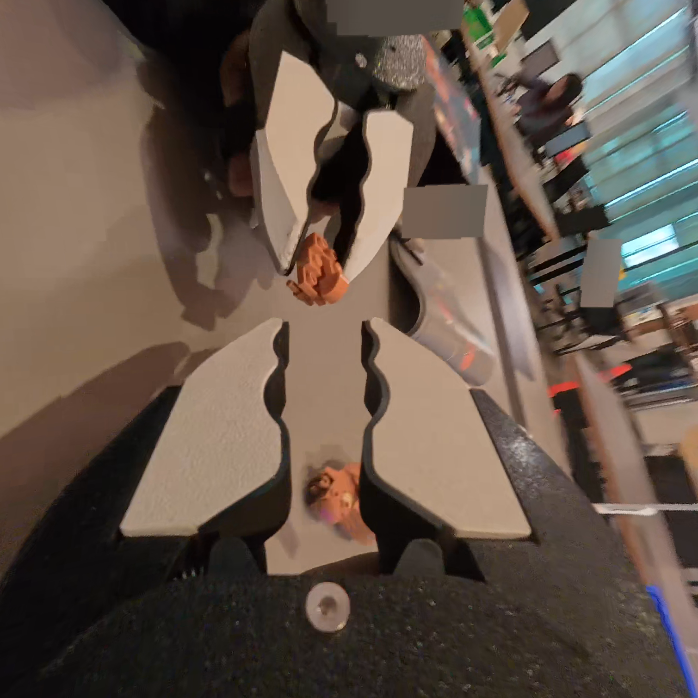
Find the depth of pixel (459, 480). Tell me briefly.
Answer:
The distance between the lens and pixel (459, 480) is 73 mm.
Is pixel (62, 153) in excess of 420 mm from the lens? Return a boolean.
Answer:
false
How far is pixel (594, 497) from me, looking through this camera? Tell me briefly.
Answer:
From where the picture was taken, pixel (594, 497) is about 1610 mm away.
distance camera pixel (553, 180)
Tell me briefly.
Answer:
Measured from the camera, pixel (553, 180) is 4368 mm away.
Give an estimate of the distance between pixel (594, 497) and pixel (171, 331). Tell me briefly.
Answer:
Straight-line distance, pixel (594, 497) to pixel (171, 331): 1906 mm.
